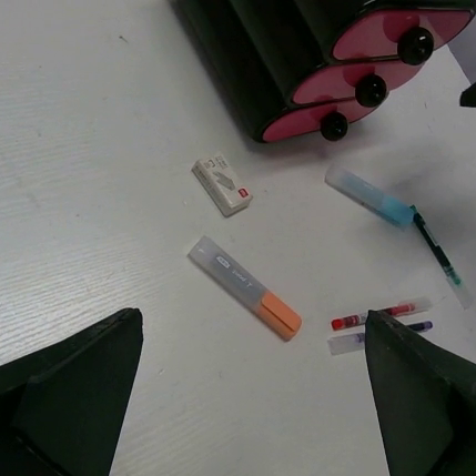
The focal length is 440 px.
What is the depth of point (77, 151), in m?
0.355
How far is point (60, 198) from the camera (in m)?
0.336
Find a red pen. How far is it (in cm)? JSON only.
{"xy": [416, 305], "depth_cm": 48.9}
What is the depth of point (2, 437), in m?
0.074
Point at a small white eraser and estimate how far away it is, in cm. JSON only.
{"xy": [214, 172], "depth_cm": 39.5}
